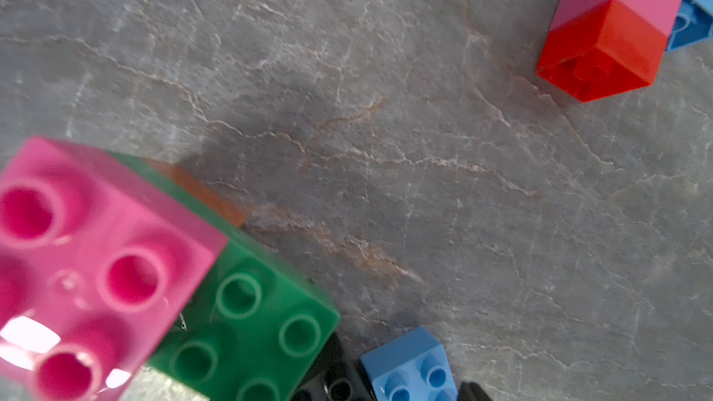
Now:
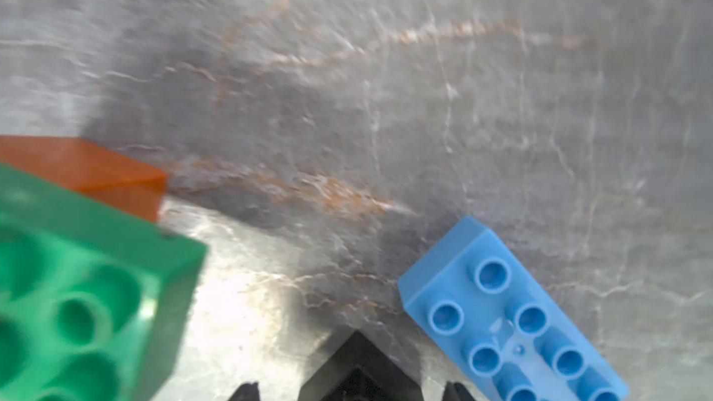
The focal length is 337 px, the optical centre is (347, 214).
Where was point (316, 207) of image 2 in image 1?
[355, 263]
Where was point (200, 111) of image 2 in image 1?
[286, 171]
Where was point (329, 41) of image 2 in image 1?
[391, 150]
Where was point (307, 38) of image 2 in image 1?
[377, 143]
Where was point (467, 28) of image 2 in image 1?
[475, 168]
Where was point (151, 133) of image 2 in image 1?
[241, 177]
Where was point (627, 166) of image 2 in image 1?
[546, 274]
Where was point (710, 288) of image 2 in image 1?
[579, 361]
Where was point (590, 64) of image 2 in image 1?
[536, 208]
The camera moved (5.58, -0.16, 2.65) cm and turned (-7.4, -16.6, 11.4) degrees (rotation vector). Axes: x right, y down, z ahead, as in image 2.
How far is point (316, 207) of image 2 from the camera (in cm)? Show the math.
In image 1: (355, 263)
Lens distortion: small
Corrected for the turn = (355, 263) rotated by (7.4, 16.6, -11.4) degrees = (461, 208)
Shift in x = 461 − 316 = 145 px
Pixels from centre = 461 − 347 = 114 px
Depth = (focal length × move right − pixels from centre × move ahead) ÷ shift = (337 × 5.58 − 114 × 2.65) ÷ 145 = (1880.46 − 302.1) ÷ 145 = 1578.36 ÷ 145 = 10.9 cm
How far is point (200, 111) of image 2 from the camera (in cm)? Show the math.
In image 1: (286, 171)
Lens distortion: small
Corrected for the turn = (286, 171) rotated by (7.4, 16.6, -11.4) degrees = (372, 130)
Shift in x = 372 − 200 = 172 px
Pixels from centre = 372 − 347 = 25 px
Depth = (focal length × move right − pixels from centre × move ahead) ÷ shift = (337 × 5.58 − 25 × 2.65) ÷ 172 = (1880.46 − 66.25) ÷ 172 = 1814.21 ÷ 172 = 10.5 cm
